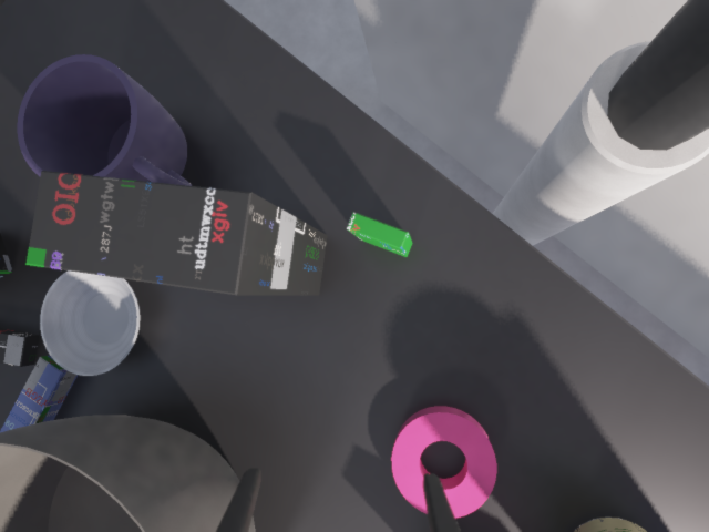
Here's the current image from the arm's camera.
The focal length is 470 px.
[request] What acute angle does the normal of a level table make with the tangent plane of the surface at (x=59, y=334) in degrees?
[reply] 47
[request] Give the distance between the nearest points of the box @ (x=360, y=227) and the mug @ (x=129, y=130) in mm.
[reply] 123
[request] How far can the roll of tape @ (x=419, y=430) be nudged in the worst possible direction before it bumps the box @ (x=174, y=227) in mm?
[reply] 111
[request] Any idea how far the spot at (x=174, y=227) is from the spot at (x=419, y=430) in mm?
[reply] 209
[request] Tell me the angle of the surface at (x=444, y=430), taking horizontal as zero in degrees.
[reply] 0
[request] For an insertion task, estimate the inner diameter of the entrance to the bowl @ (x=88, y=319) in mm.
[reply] 82
